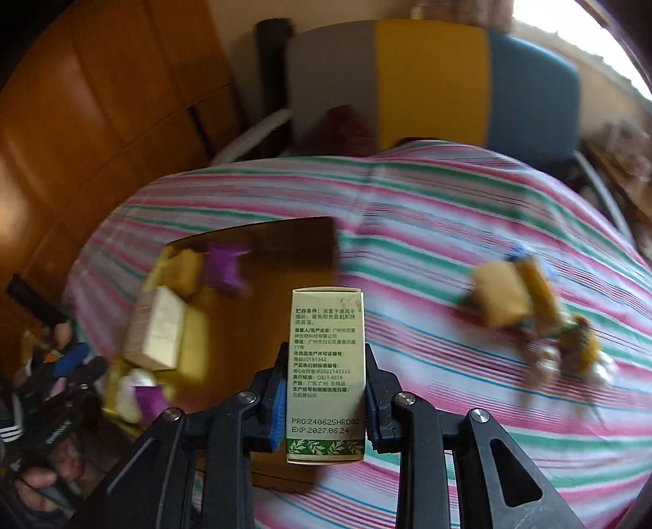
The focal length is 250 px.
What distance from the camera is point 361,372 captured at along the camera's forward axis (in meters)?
0.09

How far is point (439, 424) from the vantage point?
6.4 centimetres

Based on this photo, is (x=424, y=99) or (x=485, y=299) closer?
(x=485, y=299)

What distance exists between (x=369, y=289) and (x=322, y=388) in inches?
8.11

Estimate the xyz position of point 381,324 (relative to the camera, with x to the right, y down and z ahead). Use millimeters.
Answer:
(61, 46, 258)

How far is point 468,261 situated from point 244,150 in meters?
0.72

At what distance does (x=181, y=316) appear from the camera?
29.4 centimetres

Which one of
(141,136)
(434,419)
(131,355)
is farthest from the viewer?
(141,136)

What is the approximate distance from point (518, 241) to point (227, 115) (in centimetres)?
136.4

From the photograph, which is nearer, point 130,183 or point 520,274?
point 520,274

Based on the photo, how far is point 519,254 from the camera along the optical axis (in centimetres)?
26.5

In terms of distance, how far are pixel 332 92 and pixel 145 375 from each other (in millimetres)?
980

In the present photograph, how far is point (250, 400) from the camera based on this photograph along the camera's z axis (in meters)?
0.07

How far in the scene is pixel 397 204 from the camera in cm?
36.4

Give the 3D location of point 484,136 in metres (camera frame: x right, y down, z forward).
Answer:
(0.539, -0.486, 0.603)

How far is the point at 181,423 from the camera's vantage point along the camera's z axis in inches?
2.38

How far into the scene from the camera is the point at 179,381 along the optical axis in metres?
0.25

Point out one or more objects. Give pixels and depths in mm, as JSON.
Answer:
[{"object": "snack bag", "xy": [538, 293], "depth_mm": 207}]
